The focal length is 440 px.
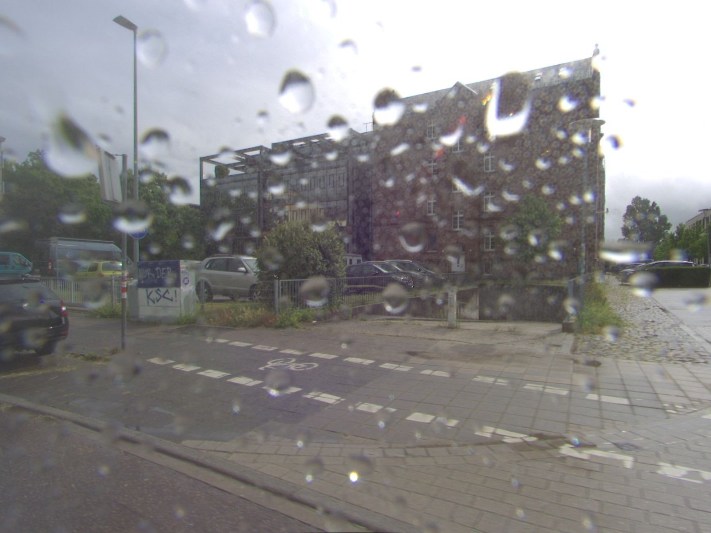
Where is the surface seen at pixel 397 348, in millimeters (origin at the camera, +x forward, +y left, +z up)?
(8115, -783, -1462)

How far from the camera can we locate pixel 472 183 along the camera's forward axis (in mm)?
44054

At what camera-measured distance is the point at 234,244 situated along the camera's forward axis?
62105 millimetres

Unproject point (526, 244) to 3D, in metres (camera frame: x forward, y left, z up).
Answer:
(34.39, -13.38, 1.68)

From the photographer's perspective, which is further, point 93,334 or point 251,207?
point 251,207

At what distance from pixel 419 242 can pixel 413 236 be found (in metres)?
0.87

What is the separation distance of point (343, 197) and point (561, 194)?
23.5m

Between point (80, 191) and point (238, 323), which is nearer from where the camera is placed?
point (238, 323)

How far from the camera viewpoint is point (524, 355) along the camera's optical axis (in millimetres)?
7479

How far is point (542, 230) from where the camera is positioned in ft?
115

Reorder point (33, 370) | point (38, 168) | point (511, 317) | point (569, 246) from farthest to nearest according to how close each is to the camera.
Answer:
point (38, 168), point (569, 246), point (511, 317), point (33, 370)

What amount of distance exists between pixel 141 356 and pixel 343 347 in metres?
3.54

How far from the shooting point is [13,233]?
4459 cm

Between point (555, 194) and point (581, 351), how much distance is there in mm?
36780

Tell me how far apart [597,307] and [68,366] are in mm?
13086

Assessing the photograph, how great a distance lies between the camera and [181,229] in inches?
2485

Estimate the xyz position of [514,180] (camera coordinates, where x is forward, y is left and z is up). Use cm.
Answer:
(4255, -1535, 792)

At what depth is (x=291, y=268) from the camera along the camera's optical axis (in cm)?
1223

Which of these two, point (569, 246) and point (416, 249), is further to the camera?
point (416, 249)

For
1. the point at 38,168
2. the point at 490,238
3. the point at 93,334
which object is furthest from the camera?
the point at 38,168

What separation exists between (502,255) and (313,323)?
35.5 m

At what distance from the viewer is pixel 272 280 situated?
12387mm

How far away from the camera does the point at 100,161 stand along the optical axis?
7221mm
